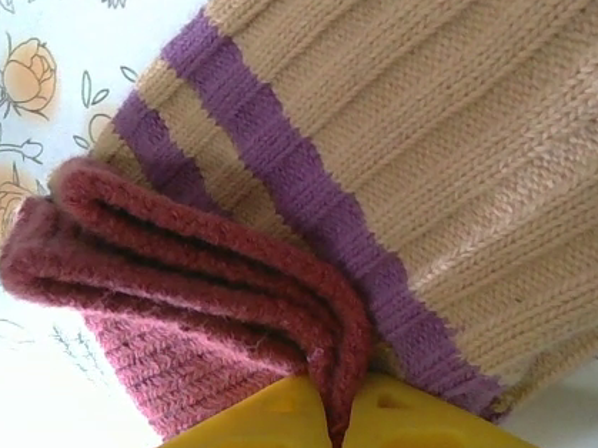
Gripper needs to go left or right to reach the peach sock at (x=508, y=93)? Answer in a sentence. In this image, the peach sock at (x=508, y=93) sits on the gripper's right.
